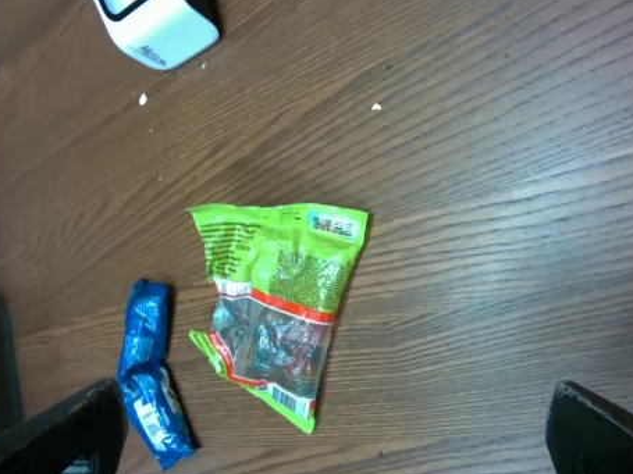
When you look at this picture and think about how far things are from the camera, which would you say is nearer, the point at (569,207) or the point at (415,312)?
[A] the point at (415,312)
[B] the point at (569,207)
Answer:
B
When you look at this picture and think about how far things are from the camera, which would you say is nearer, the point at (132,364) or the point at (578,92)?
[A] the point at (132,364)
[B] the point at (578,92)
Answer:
B
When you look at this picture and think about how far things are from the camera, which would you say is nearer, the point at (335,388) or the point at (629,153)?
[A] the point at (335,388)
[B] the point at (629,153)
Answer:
B
